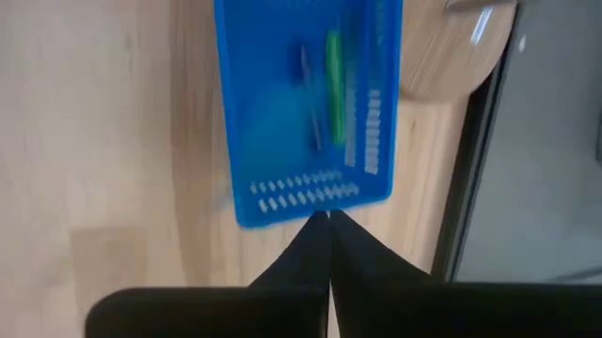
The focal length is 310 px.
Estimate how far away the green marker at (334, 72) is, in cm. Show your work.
Physical size ≈ 8.7 cm
Edges: (332, 30), (338, 144)
Size in the image = √((338 - 332)² + (144 - 30)²) = 114 px
Distance from the camera = focal length × physical size / size in the image = 310 × 8.7 / 114 = 23.7 cm
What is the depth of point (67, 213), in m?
0.199
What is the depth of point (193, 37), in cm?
19.9
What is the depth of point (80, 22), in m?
0.175
